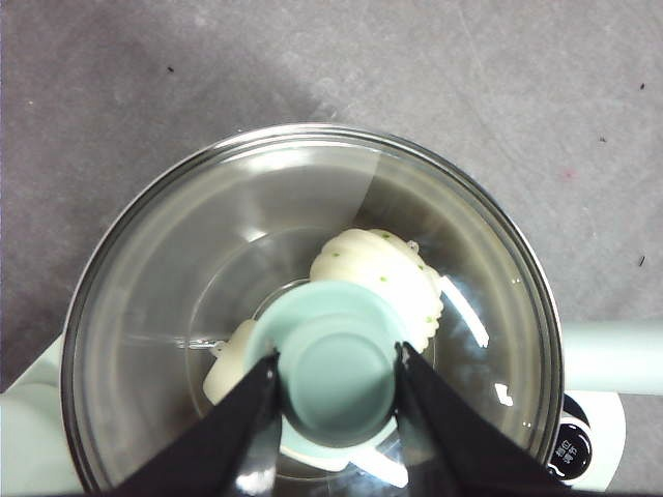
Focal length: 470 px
Camera-to-surface at (x=436, y=244) range? Roughly is fine.
17 centimetres.
What's the camera depth reading for the surface at (x=221, y=448)? Roughly is fine.
8 centimetres.
If I'm looking through this camera, how far away is the surface at (x=587, y=426)? Roughly is fine.
23 centimetres.
Is the surface at (x=130, y=223) nearer the camera than the surface at (x=587, y=443) is?
Yes.
